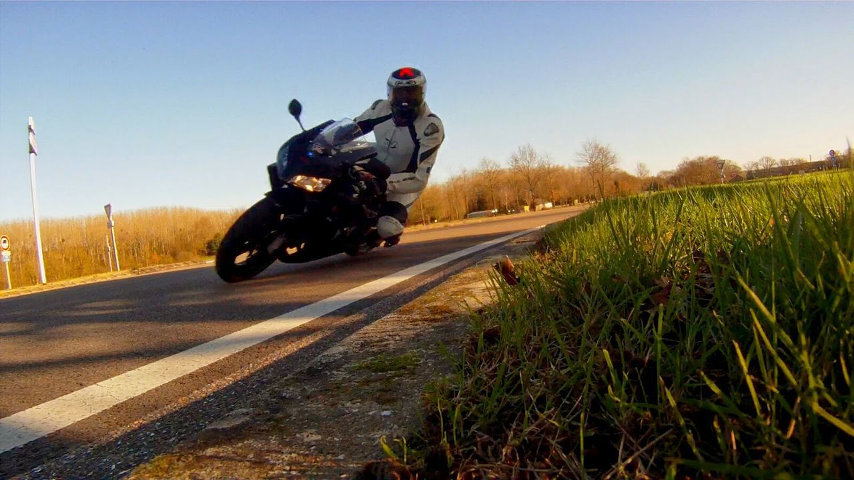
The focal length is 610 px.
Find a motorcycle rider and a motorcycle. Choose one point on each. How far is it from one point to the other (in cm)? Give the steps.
Motorcycle rider: at (402, 145), depth ≈ 415.1 cm
Motorcycle: at (310, 201), depth ≈ 337.3 cm
Difference across the image ≈ 64.3 cm
Depth difference = 415.1 - 337.3 = 77.8 cm
Straight-line distance = √(difference across the image² + depth difference²) = √(64.3² + 77.8²) = 100.9 cm
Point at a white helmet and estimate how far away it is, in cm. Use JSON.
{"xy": [406, 93], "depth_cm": 400.6}
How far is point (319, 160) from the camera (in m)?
3.297
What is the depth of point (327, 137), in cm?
338.2
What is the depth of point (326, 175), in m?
3.335
